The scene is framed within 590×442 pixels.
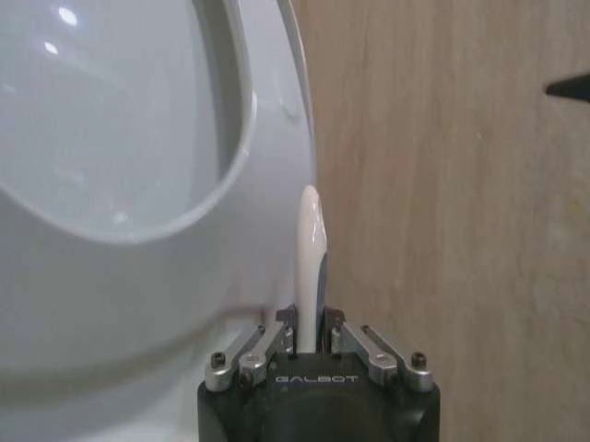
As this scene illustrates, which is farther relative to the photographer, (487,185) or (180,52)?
(487,185)

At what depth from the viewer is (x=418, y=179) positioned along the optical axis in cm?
55.6

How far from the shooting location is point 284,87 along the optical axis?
0.31 m

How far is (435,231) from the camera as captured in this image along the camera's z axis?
0.53 meters

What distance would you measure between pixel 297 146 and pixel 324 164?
0.41 metres

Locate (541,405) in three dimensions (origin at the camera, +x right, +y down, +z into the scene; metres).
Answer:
(0.336, 0.188, 0.408)

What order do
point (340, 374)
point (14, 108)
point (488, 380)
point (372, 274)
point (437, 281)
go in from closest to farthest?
point (340, 374) → point (14, 108) → point (488, 380) → point (437, 281) → point (372, 274)

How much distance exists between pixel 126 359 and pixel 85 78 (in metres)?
0.17

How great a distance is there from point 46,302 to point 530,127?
0.59m

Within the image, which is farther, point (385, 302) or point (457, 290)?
point (385, 302)

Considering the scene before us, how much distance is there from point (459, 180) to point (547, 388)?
0.26 meters

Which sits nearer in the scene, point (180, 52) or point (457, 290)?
point (180, 52)

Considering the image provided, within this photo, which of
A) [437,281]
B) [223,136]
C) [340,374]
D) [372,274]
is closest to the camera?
[340,374]

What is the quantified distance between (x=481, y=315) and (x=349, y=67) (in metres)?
0.47

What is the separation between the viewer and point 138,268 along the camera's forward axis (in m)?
0.19

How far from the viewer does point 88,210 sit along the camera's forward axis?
0.747 feet

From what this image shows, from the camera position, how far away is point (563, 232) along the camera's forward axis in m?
0.42

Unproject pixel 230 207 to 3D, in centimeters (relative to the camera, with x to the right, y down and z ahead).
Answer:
(-5.4, -1.0, 23.6)

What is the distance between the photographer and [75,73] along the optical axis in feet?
0.77

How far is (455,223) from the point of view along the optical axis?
507mm

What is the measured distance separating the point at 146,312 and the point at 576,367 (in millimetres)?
516

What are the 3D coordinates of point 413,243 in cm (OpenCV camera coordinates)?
(21.2, 2.7, 54.9)

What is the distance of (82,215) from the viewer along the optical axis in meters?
0.23
